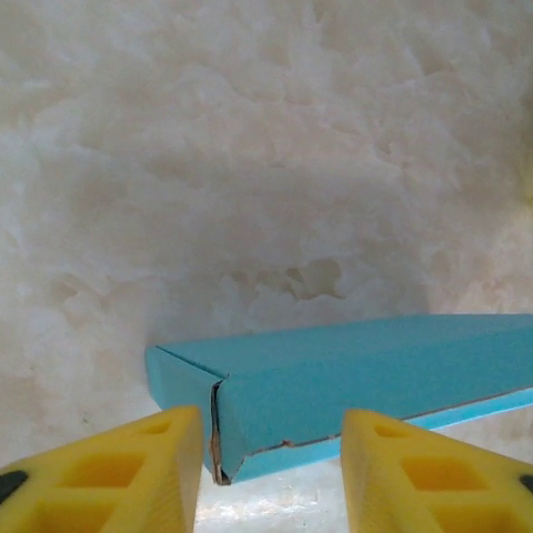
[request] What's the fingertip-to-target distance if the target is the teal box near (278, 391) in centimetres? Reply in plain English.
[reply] The distance separating the teal box from the fingertips is 3.6 cm.
